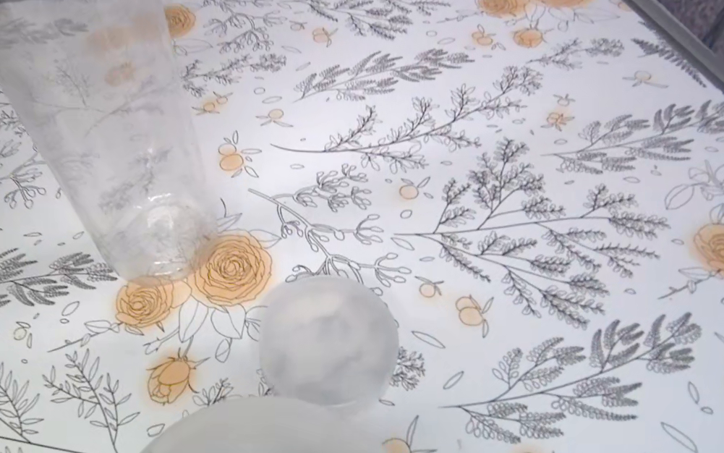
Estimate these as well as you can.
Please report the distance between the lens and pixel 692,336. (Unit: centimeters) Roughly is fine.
It's about 23 cm away.
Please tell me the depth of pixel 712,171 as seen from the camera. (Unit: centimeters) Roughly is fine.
The camera is 29 cm from pixel 712,171.
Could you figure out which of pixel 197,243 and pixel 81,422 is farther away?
Pixel 197,243.
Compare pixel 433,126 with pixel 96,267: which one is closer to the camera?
Pixel 96,267 is nearer the lens.
